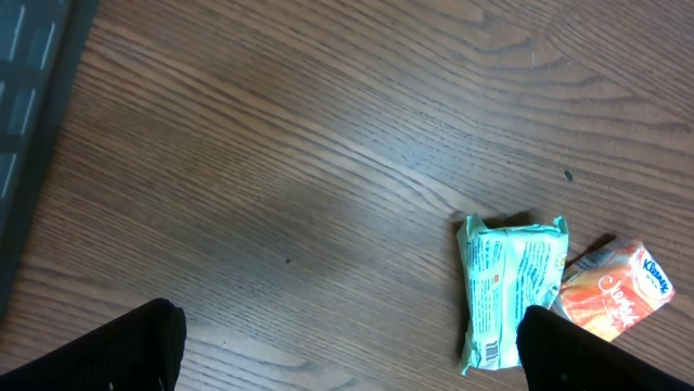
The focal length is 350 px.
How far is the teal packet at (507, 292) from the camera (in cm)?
25.4
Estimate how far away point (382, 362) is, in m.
0.271
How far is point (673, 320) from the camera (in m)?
0.290
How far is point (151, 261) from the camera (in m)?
0.246
